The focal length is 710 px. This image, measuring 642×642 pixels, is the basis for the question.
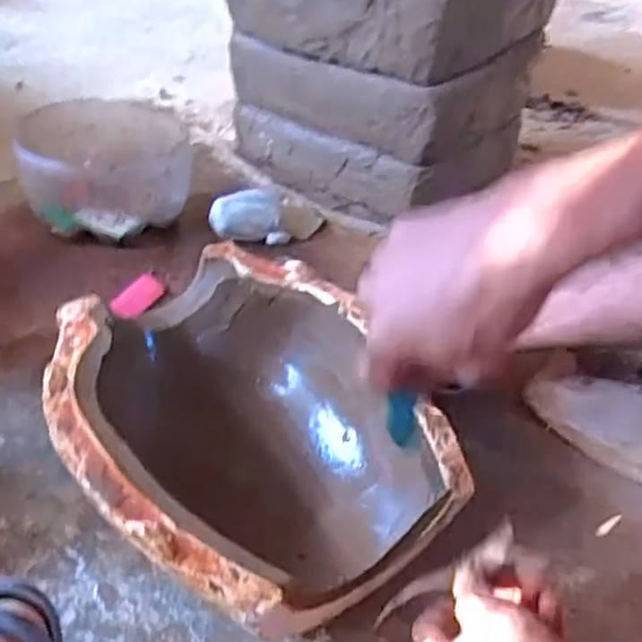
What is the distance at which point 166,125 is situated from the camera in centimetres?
108.5

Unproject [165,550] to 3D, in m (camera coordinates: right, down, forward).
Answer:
(-0.103, 0.153, 0.453)

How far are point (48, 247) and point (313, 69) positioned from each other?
0.431 m

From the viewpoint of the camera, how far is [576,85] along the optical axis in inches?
70.42

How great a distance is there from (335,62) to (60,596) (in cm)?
74.4

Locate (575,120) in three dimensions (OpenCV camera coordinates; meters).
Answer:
(0.479, -0.378, 1.474)

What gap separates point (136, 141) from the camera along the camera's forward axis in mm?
1068

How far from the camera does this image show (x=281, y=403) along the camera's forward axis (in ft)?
2.202

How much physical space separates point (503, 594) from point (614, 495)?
0.270 metres

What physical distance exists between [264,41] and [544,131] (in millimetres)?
626

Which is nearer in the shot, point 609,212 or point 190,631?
point 609,212

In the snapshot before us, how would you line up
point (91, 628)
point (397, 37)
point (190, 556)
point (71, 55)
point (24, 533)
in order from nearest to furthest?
point (190, 556), point (91, 628), point (24, 533), point (397, 37), point (71, 55)

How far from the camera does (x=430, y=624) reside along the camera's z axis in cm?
48.2

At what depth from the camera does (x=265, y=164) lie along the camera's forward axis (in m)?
1.147

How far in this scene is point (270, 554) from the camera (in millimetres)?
586

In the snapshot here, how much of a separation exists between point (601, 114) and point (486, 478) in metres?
1.046

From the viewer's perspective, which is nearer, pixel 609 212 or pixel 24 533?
pixel 609 212

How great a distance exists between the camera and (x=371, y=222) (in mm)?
1080

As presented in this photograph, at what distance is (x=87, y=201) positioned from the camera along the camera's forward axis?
90.8 centimetres

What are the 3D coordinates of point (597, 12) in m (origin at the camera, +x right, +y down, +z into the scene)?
(0.750, -0.844, 2.156)

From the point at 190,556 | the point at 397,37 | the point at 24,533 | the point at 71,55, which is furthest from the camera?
the point at 71,55

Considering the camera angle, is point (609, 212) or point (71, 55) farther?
point (71, 55)

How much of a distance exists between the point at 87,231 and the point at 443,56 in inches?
19.93
